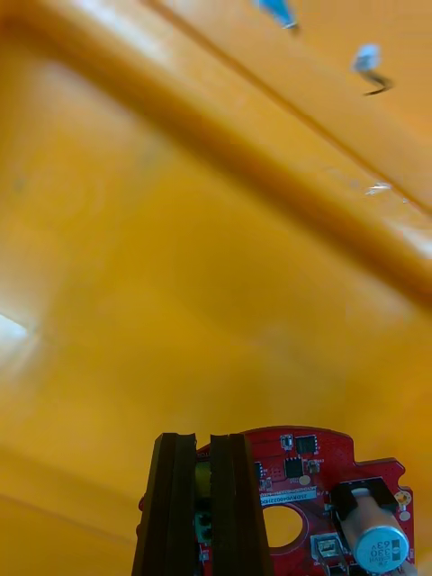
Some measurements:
The point at (50, 221) is less than 30 centimeters from camera, true?
A) Yes
B) No
Answer:
A)
Please tell me the depth of the point at (334, 316) as seen from the camera.
A) 163 centimeters
B) 81 centimeters
C) 20 centimeters
D) 41 centimeters
Answer:
C)
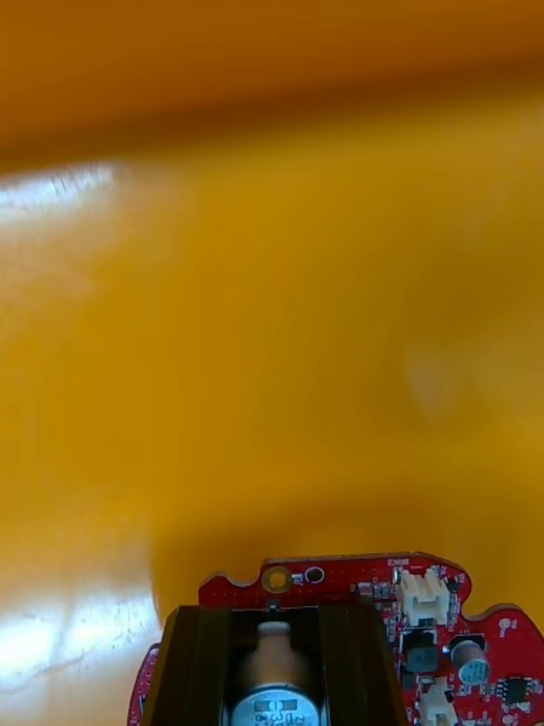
The point at (481, 518) is less than 7 centimeters from camera, true?
A) No
B) Yes
Answer:
A)
Please tell me the depth of the circuit board located at (503, 673) as seen from the camera.
A) 18 centimeters
B) 7 centimeters
C) 11 centimeters
Answer:
C)
